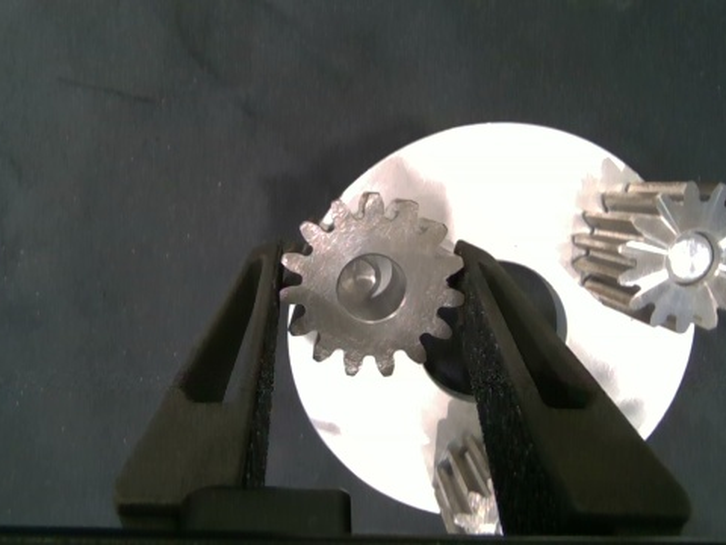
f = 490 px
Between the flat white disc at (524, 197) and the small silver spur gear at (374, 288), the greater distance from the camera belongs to the flat white disc.
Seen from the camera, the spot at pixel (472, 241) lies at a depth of 16.2 centimetres.
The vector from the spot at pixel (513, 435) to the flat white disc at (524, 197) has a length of 9.6 centimetres.
